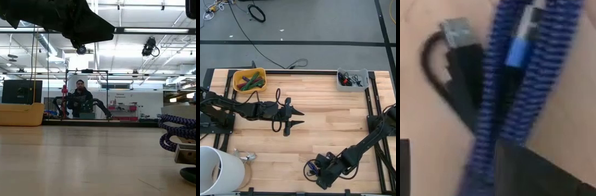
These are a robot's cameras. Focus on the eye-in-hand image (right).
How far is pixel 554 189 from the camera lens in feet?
0.25

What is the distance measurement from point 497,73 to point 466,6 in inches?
1.64

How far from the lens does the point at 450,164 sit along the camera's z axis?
0.502 ft

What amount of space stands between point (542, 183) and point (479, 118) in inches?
2.10

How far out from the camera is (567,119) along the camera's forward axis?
5.65 inches

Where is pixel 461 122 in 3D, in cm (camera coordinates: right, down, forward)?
(-1.6, 1.0, 15.2)

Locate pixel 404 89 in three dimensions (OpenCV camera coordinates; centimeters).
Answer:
(-4.2, -0.4, 15.7)

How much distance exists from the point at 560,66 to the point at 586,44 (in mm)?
27

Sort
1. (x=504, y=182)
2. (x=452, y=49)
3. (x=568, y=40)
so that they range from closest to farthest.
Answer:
(x=504, y=182), (x=568, y=40), (x=452, y=49)

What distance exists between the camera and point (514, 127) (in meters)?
0.12

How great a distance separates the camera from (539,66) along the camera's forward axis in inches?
4.66

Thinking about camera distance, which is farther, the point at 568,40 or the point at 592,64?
the point at 592,64

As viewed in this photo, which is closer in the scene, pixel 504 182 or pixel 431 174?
pixel 504 182

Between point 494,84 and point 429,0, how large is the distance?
0.187ft

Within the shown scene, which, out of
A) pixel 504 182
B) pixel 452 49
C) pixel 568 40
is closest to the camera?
pixel 504 182

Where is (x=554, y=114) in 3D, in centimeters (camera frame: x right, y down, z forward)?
(2.1, 0.6, 14.5)

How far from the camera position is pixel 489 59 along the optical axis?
4.95 inches

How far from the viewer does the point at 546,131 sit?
0.14 meters

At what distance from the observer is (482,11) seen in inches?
5.91

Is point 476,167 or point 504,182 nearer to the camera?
point 504,182

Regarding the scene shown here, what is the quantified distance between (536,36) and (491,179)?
0.05 m

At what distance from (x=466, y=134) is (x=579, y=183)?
2.99 inches

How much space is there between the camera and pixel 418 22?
15.6 centimetres
